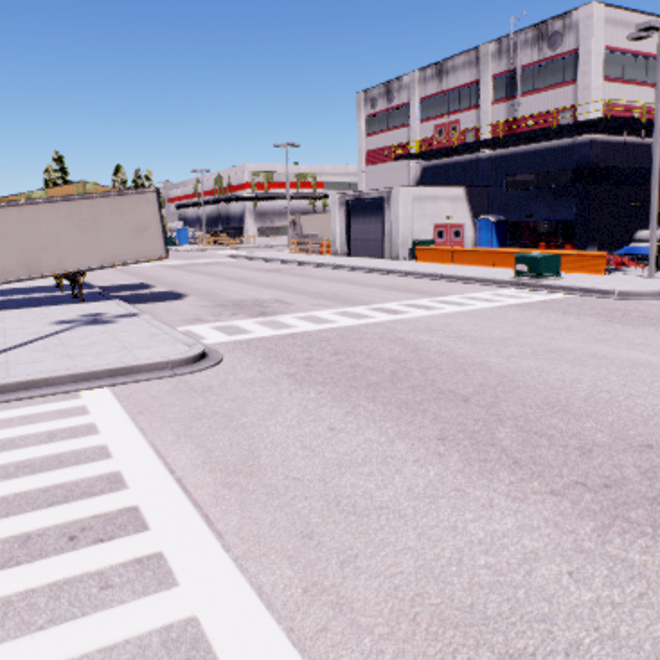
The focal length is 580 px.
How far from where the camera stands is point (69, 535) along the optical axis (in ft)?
19.1

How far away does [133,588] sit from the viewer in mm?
4976

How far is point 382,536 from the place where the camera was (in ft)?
18.9

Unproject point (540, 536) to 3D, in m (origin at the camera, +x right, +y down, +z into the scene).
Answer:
(1.99, 1.95, 5.76)

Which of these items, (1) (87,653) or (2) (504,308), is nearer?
(1) (87,653)

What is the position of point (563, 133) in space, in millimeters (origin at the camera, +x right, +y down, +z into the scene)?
(14478, -12309, 35984)

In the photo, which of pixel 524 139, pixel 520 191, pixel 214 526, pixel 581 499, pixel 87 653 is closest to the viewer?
pixel 87 653

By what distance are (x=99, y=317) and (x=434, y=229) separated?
2731 cm

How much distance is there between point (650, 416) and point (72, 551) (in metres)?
8.07

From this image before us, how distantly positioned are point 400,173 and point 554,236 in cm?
1689

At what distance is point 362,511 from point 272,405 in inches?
151

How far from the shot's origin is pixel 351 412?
30.7ft

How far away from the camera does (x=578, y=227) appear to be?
36042 mm

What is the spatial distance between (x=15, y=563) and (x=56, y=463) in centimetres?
237

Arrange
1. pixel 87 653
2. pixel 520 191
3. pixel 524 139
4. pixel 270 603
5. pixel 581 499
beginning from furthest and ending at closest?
pixel 520 191 → pixel 524 139 → pixel 581 499 → pixel 270 603 → pixel 87 653

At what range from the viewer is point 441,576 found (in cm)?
515

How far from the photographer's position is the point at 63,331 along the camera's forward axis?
1558 centimetres

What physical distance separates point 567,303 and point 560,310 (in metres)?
1.69

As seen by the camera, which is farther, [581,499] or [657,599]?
[581,499]

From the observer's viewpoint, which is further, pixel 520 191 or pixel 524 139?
pixel 520 191

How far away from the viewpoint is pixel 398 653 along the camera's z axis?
4269 mm

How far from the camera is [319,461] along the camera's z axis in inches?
296

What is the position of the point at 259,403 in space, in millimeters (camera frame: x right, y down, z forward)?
(-1223, 1233, 9894)
